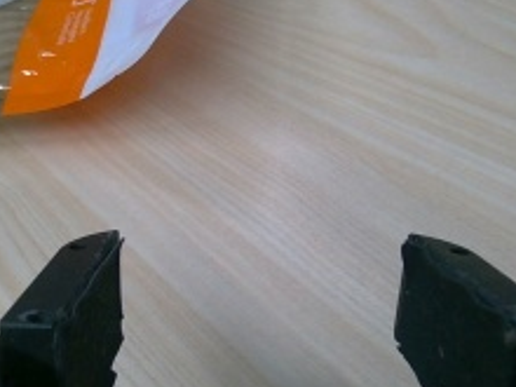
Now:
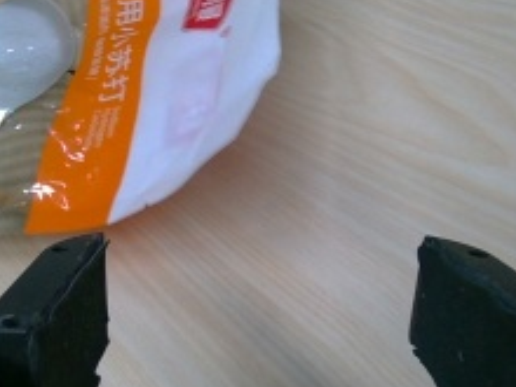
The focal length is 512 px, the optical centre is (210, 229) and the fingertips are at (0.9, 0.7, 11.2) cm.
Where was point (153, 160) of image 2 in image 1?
[123, 45]
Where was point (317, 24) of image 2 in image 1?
out of view
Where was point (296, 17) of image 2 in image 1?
out of view
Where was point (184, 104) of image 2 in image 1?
out of view
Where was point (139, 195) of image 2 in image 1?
[109, 73]
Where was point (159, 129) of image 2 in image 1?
[128, 22]
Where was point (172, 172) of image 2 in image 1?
[139, 50]
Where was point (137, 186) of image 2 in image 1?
[107, 66]
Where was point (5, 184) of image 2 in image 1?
out of view
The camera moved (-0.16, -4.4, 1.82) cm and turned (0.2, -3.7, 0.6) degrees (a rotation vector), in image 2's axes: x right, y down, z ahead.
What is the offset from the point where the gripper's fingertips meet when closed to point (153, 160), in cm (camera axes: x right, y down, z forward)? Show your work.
Match in image 1: (123, 45)
Lens distortion: small
Corrected for the turn = (123, 45) rotated by (-0.2, 3.7, -0.6) degrees = (155, 49)
Shift in y = 49 - 160 = -111 px
Pixels from centre = 49 - 229 = -180 px
Depth = (focal length × move down - pixels from centre × move ahead) / shift = (512 × (-4.4) - (-180) × 1.82) / (-111) = (-2252.8 - (-327.6)) / (-111) = -1925.2 / (-111) = 17.3 cm
Right of the camera = (x - centre x) × depth / focal length = (153 - 210) × 17.3 / 512 = -1.9 cm
Down from the camera = (y - centre y) × depth / focal length = (160 - 229) × 17.3 / 512 = -2.3 cm
From the fingertips = (right, down, depth) - fingertips = (-1.9, -2.3, 17.3) - (0.9, 0.7, 11.2) = (-2.8, -3.0, 6.1) cm
Is that point where the fingertips would close? no
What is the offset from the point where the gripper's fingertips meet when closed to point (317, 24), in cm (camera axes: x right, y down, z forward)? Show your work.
Match in image 1: out of view, so can't triangulate
Depth by eye ≈ 22.8 cm
Right of the camera = (x - centre x) × depth / focal length = (317 - 210) × 22.8 / 512 = 4.8 cm
Down from the camera = (y - centre y) × depth / focal length = (24 - 229) × 22.8 / 512 = -9.1 cm
From the fingertips = (right, down, depth) - fingertips = (4.8, -9.1, 22.8) - (0.9, 0.7, 11.2) = (3.9, -9.8, 11.6) cm
Is that point where the fingertips would close? no
